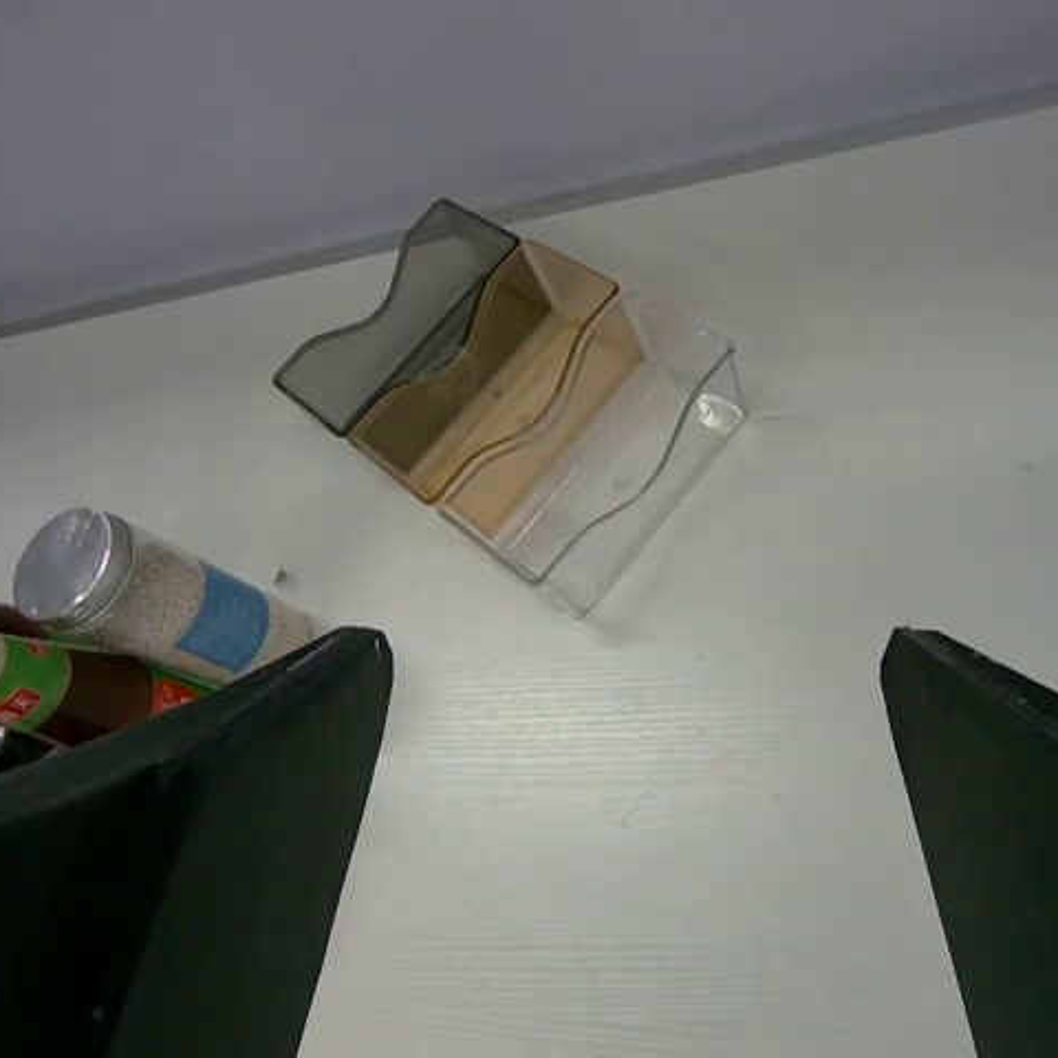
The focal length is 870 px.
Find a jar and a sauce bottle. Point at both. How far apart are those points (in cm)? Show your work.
Jar: pixel (98, 578), depth ≈ 38.5 cm
Sauce bottle: pixel (73, 695), depth ≈ 39.8 cm
Offset in the image plane ≈ 5.8 cm
Depth offset = 39.8 - 38.5 = 1.3 cm
Total distance = sqrt(offset in the image plane^2 + depth offset^2) = sqrt(5.8^2 + 1.3^2) = 5.9 cm
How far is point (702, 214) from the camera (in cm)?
57.0
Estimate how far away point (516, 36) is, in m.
0.53
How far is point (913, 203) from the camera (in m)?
0.52
